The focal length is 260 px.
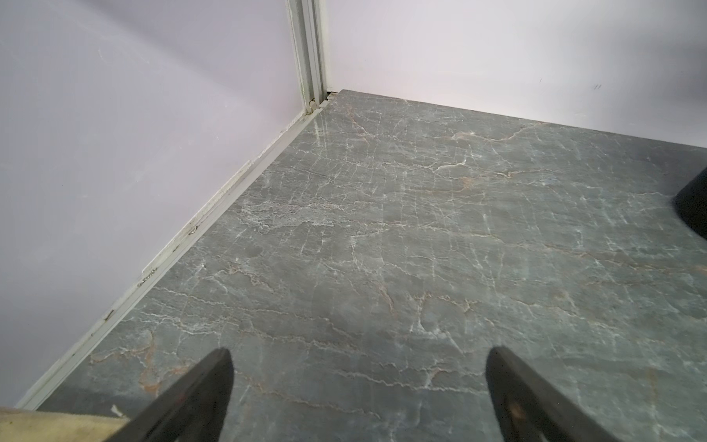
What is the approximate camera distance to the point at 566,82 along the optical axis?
33.3 cm

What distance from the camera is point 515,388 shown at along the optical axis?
0.072 m

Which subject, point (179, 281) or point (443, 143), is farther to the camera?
point (443, 143)

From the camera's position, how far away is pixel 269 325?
19.3cm

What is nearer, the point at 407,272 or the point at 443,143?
the point at 407,272

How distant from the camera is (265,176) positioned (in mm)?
303

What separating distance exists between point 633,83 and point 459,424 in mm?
412

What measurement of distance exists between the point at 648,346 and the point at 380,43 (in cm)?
40.8

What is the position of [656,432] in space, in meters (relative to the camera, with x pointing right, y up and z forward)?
(0.168, -0.109, 0.147)

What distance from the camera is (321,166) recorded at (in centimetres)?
31.0

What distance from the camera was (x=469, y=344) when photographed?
7.10 inches

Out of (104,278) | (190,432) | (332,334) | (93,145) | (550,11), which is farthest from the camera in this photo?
(550,11)

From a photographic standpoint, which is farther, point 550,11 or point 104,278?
point 550,11

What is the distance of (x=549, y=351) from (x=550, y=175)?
7.34 inches

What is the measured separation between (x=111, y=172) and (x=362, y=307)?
0.796 ft

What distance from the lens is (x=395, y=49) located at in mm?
377

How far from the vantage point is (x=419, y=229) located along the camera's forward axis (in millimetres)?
245

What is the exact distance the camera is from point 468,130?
13.66 inches

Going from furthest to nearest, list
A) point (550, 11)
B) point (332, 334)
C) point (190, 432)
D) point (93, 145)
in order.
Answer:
point (550, 11)
point (93, 145)
point (332, 334)
point (190, 432)

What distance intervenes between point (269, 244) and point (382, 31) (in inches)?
12.66

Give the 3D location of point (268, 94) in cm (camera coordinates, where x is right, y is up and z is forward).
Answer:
(-12.2, 17.0, 37.3)

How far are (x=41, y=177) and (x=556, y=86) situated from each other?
533 mm

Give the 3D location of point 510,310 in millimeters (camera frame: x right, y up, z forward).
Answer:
(114, -61, 193)
